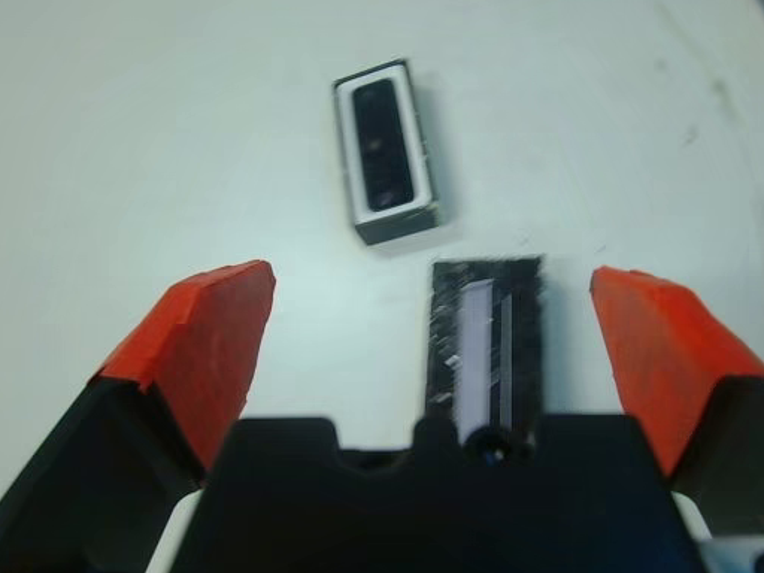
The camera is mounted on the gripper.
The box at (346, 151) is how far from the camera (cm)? 25.9 cm.
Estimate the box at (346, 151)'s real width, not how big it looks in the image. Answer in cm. 4.7 cm.
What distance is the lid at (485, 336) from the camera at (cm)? 19.9 cm.
